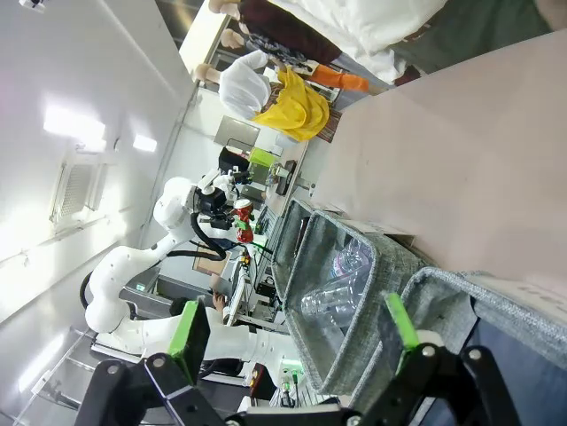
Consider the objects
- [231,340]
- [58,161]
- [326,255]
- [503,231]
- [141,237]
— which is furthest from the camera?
[141,237]

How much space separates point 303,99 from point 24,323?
302.6 cm

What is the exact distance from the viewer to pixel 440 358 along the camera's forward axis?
0.296 feet

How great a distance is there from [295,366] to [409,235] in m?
0.661

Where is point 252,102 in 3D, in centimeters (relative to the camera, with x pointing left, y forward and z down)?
(23.9, 229.2, -87.0)

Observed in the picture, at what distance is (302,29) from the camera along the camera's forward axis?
66.52 inches

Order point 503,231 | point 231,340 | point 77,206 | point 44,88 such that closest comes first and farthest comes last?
1. point 503,231
2. point 231,340
3. point 44,88
4. point 77,206

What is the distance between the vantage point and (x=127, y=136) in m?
3.325

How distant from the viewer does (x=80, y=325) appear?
325.7 cm

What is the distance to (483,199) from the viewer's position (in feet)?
1.076

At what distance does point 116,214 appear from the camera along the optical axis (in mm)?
3686

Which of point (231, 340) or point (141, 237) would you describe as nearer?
point (231, 340)

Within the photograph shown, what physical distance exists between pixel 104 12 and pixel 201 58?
2.546 m

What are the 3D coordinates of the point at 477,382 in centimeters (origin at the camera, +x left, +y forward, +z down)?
(-5.7, 7.4, 4.8)

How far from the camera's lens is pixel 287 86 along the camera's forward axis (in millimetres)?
2310

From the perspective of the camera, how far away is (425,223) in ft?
1.416

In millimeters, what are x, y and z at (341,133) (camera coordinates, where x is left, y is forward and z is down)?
(-184, 994, -273)

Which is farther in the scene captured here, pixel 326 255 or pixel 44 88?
pixel 44 88

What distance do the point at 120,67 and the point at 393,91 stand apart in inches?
113.97

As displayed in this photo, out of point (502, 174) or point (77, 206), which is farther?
point (77, 206)

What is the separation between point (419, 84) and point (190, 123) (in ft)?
16.804

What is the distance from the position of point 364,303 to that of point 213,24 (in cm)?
467.3

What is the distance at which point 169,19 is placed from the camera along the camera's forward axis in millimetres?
3153
